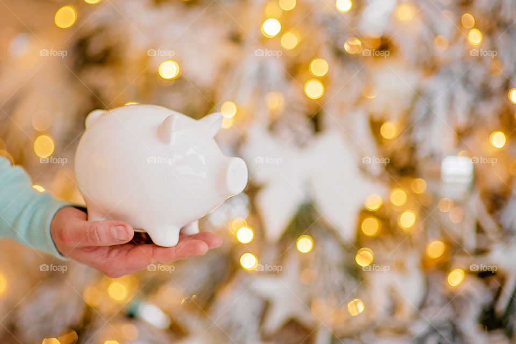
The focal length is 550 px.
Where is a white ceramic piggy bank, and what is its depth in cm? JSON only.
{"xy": [154, 169], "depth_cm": 49.9}
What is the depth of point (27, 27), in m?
0.725
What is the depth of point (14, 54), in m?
0.719
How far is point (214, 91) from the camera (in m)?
0.746
